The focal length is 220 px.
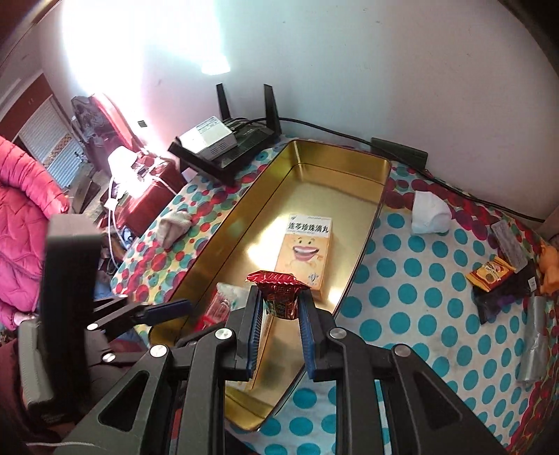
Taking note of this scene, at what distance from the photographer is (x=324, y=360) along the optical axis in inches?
2.62

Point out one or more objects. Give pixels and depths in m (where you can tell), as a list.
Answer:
- orange toy [550, 263]
- red foil packet [278, 280]: 0.117 m
- white wad [430, 214]: 0.200 m
- silver pouch [535, 336]

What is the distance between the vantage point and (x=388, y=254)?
0.23 metres

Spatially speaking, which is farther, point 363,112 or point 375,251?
point 363,112

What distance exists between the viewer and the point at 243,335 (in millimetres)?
77

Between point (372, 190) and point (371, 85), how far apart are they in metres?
0.16

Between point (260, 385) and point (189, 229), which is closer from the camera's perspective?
point (260, 385)

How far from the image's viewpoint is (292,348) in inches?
7.79

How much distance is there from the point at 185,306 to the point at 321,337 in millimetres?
194

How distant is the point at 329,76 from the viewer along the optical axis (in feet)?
0.85

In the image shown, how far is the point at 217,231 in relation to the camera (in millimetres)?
247

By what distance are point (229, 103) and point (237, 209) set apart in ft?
1.05

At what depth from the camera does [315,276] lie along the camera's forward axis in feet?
0.65

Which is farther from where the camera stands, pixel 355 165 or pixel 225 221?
pixel 355 165

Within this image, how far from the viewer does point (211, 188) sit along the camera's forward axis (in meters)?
0.37

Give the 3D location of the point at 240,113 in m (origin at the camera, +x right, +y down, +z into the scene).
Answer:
(-0.088, -0.282, 0.425)

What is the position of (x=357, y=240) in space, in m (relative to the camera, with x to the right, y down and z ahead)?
(0.090, 0.002, 0.239)

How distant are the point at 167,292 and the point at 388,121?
421mm
